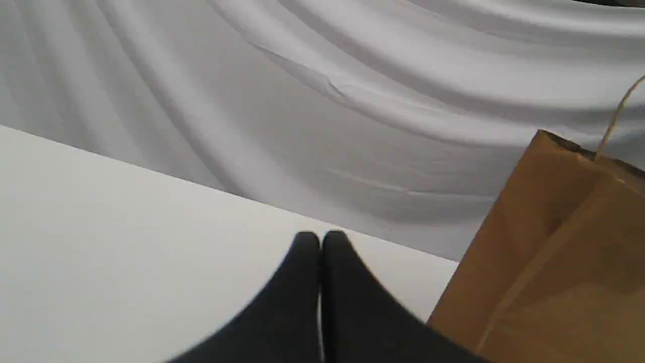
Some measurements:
Is the spot at 507,86 nearer than 70 cm to the camera or not? True or false?
false
Of the spot at 435,116 and the spot at 31,341, which has the smaller depth? Tell me briefly.
The spot at 31,341, I think.
Measure the spot at 31,341 to the spot at 507,86, straight line. Tell me briefly.
About 113.8 cm.
Depth-wise, which is further back, the spot at 196,268 or the spot at 405,263? Tell me briefly.
The spot at 405,263, it's more distant.
